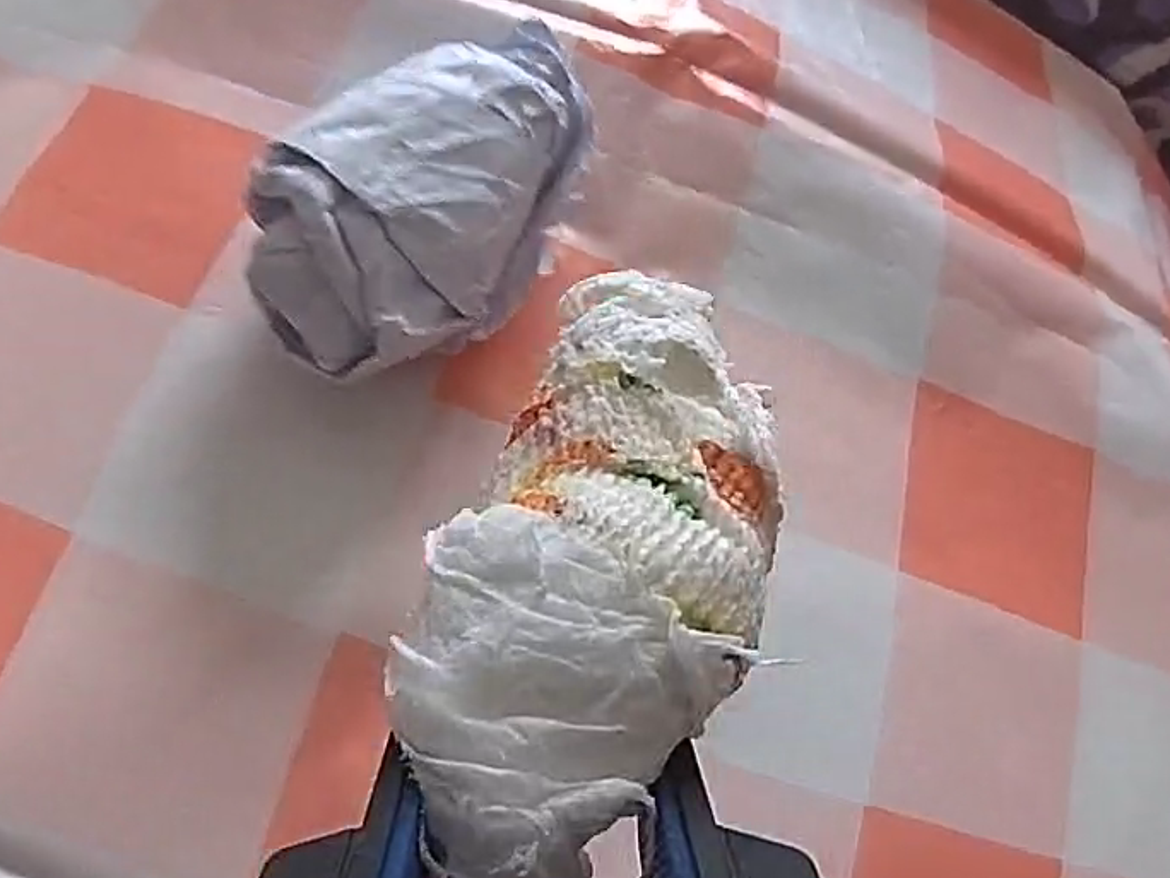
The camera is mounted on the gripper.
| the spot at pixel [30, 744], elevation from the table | 0 millimeters. |
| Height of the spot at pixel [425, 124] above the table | 40 millimeters. |
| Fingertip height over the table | 62 millimeters. |
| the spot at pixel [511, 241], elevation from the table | 26 millimeters. |
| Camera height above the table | 191 millimeters. |
